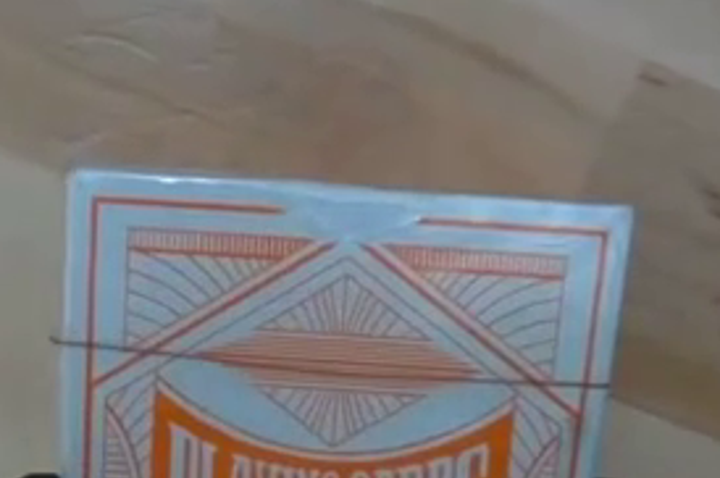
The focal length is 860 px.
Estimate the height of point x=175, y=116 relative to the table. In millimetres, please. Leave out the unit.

0

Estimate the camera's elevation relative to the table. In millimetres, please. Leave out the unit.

119

